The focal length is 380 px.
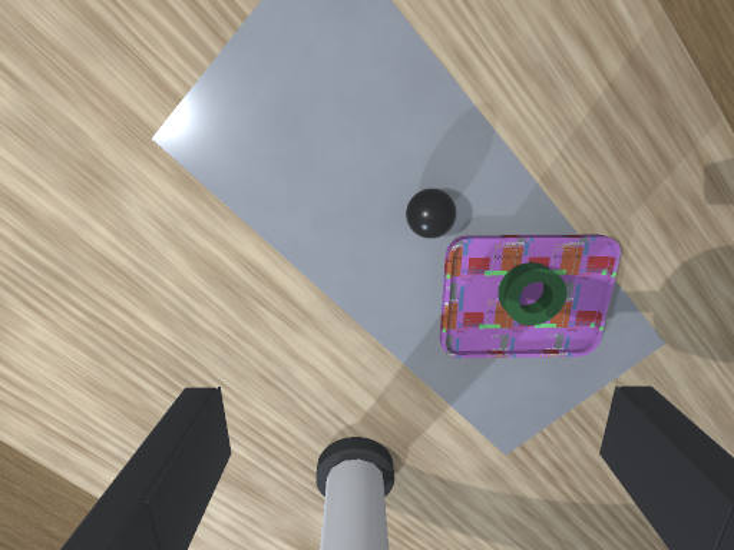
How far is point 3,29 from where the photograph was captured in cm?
29.1

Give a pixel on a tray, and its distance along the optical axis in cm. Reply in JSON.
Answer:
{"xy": [483, 312], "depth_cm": 38.0}

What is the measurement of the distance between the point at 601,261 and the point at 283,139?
1.035 feet

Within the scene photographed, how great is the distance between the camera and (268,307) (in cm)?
37.6

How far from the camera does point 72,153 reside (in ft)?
1.058

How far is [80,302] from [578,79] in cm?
49.3

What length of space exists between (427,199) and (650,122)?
20.6 cm

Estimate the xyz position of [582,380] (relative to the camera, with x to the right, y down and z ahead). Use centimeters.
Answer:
(23.5, 11.5, 41.4)

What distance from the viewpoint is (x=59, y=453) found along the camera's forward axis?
432 millimetres

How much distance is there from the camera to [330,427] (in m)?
0.428

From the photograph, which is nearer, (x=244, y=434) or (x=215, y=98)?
(x=215, y=98)

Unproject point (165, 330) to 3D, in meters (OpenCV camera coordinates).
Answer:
(-0.202, 0.055, 0.382)

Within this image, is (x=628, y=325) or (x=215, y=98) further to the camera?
(x=628, y=325)

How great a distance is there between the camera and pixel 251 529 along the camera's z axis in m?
0.480

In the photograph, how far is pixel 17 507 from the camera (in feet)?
4.658

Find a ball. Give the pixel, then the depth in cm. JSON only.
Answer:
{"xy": [430, 214], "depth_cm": 30.4}

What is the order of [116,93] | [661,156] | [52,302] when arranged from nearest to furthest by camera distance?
[116,93], [661,156], [52,302]

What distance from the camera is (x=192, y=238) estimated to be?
350mm

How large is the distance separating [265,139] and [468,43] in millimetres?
181
